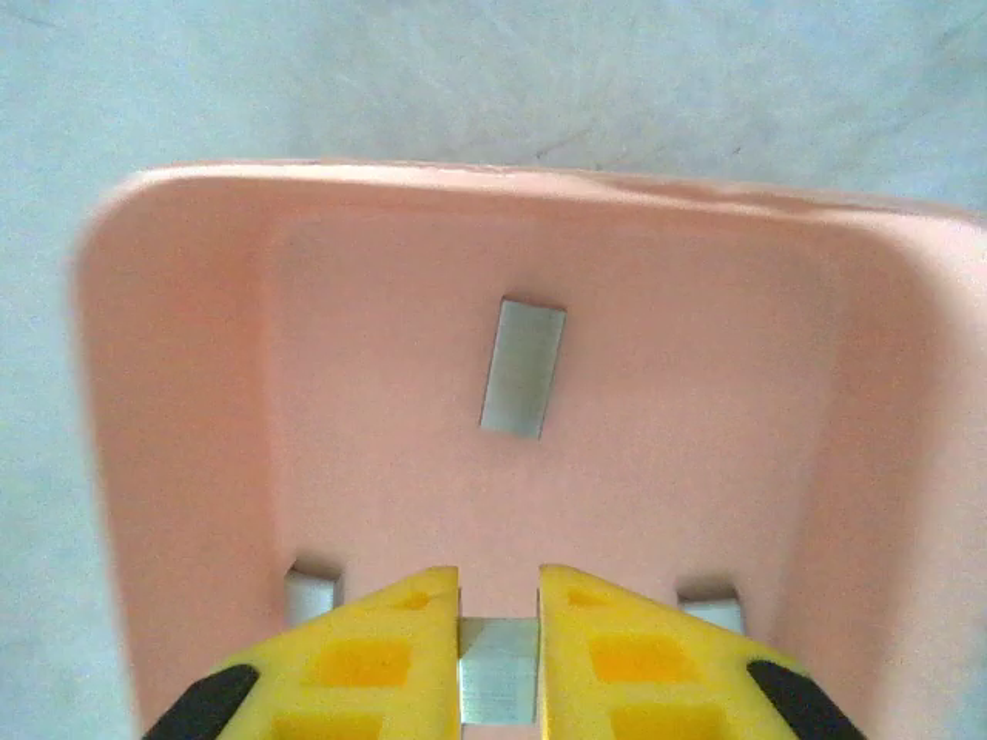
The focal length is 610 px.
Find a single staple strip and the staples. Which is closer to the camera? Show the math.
Single staple strip: pixel (498, 669), depth ≈ 9.0 cm
Staples: pixel (523, 367), depth ≈ 12.1 cm
Comparison: 9.0 < 12.1
Answer: single staple strip
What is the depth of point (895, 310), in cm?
10.1
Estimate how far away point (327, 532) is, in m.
0.15
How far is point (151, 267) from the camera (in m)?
0.10
